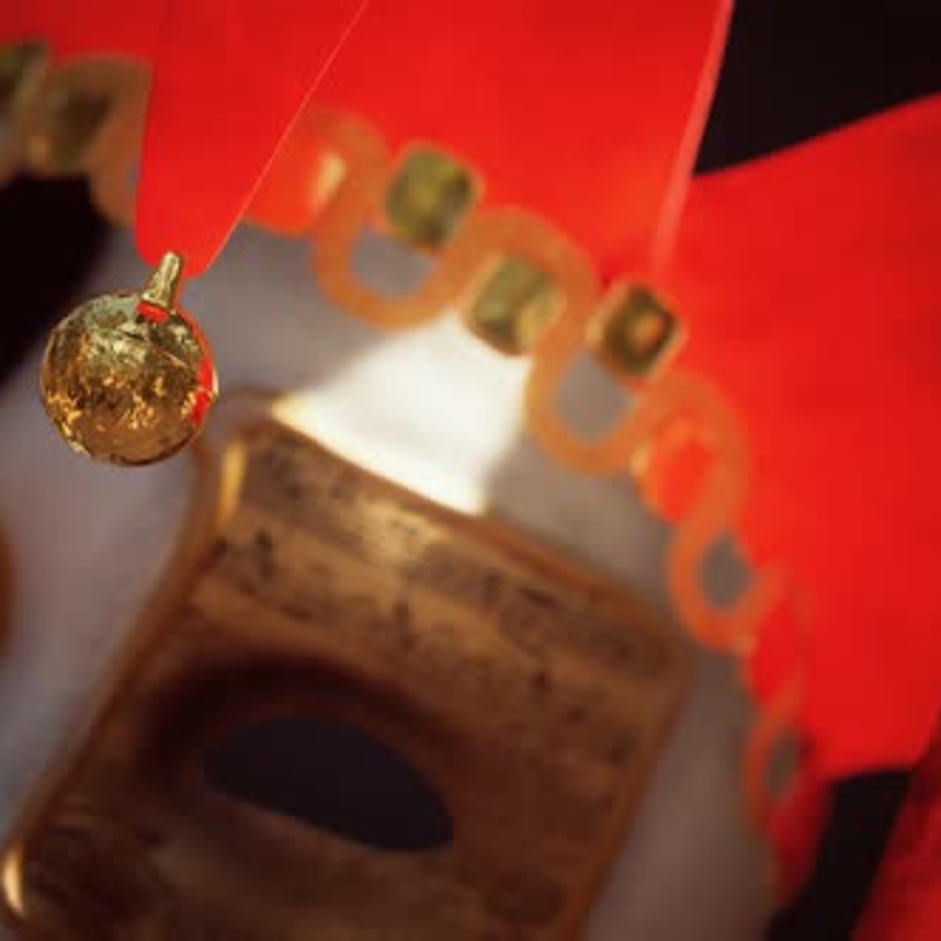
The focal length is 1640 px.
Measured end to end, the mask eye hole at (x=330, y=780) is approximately 0.035 metres.
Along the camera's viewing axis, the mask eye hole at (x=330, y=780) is 0.226 metres out.
